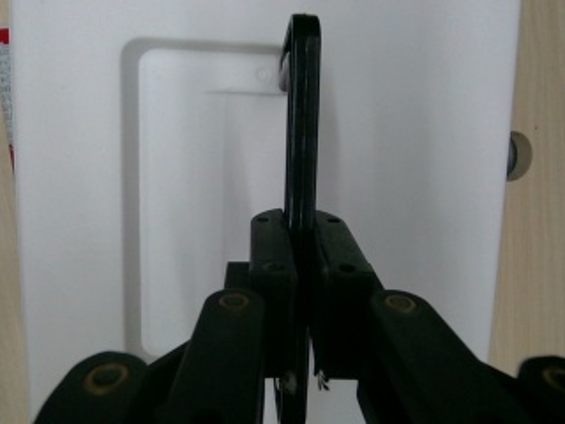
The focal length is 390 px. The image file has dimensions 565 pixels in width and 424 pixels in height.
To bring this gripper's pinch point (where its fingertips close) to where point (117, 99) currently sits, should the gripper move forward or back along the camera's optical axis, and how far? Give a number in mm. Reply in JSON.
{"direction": "forward", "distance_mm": 37}

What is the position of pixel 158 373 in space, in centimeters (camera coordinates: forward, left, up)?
(5.9, 2.0, -2.6)

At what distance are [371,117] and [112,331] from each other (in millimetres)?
148

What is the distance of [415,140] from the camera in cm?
17.1

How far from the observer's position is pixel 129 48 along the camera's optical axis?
0.15 meters

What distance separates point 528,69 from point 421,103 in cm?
30.6

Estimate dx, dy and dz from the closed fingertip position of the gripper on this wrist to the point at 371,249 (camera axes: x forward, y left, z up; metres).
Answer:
(0.062, -0.039, -0.011)

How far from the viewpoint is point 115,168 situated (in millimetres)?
157

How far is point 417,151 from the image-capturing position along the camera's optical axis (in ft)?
0.56

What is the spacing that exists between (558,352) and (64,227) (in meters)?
0.54

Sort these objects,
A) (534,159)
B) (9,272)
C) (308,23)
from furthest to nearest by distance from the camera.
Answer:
(534,159), (9,272), (308,23)

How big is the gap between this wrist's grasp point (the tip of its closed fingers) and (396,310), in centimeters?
4.8

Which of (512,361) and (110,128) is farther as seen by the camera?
(512,361)

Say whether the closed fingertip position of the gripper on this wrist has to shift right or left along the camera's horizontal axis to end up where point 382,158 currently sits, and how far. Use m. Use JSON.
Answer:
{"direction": "right", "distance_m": 0.042}

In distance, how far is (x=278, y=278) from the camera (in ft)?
0.25

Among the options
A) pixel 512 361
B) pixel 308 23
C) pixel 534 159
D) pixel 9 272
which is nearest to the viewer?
pixel 308 23

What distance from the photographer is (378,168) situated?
17.1cm

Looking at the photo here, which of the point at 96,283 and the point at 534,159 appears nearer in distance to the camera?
the point at 96,283

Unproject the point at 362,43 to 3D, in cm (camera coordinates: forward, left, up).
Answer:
(16.0, -3.3, 6.9)

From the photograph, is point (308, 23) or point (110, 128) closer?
point (308, 23)

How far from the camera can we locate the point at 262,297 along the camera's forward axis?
0.236ft

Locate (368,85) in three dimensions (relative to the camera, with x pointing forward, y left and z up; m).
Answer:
(0.164, -0.036, 0.053)

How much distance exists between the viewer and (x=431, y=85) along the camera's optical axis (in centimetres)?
16.9

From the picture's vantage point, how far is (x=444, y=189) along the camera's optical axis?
0.18 metres

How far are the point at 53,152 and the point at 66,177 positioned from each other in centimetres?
1.1

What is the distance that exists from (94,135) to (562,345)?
0.54 meters

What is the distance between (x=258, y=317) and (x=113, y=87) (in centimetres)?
12.4
